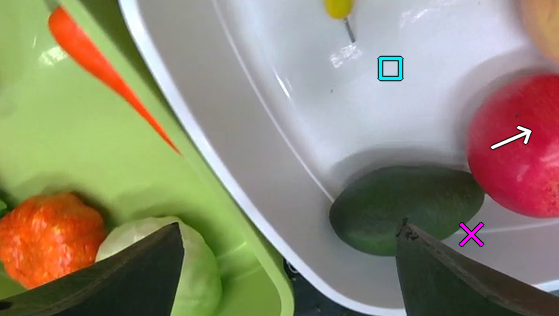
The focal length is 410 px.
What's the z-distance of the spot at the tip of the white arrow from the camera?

~199 millimetres

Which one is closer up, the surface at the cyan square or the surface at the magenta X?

The surface at the cyan square

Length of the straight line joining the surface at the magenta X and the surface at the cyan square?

~146 millimetres

